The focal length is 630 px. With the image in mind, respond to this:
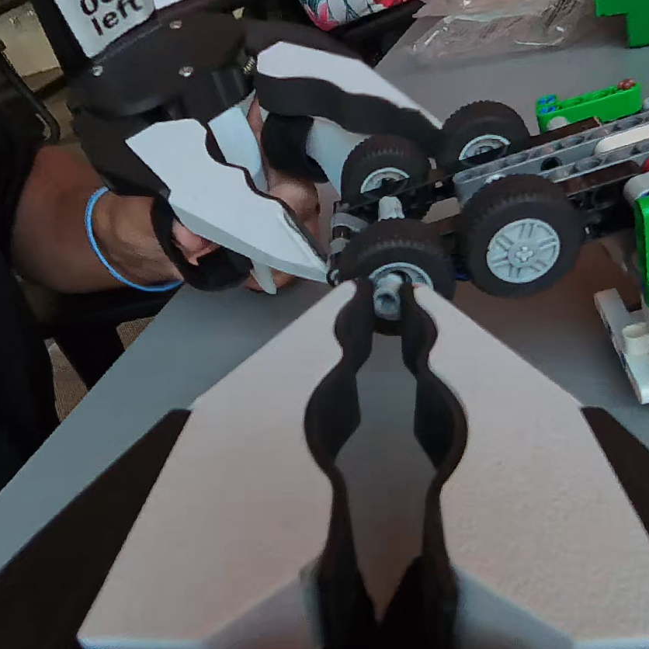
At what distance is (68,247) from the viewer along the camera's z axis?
47.0cm

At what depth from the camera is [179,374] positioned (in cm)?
31.7

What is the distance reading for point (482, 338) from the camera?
0.356ft

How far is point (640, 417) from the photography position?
19.6cm

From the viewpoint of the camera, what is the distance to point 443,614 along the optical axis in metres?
0.072

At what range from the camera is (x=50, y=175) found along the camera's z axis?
0.484m

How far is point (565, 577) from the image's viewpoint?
0.066 meters
